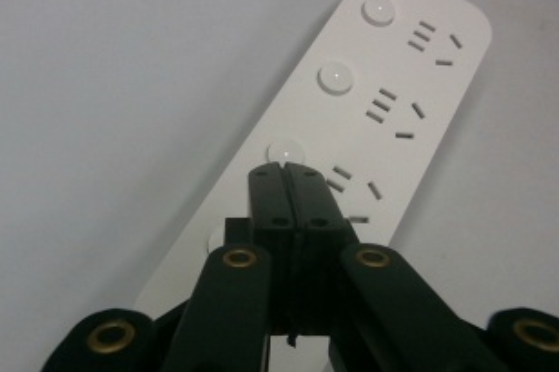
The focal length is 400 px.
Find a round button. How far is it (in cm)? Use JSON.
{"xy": [334, 75], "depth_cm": 16.5}
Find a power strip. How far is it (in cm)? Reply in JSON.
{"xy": [356, 118], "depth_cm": 16.1}
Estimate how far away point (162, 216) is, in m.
0.175
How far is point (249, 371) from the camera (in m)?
0.051
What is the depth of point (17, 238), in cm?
16.7
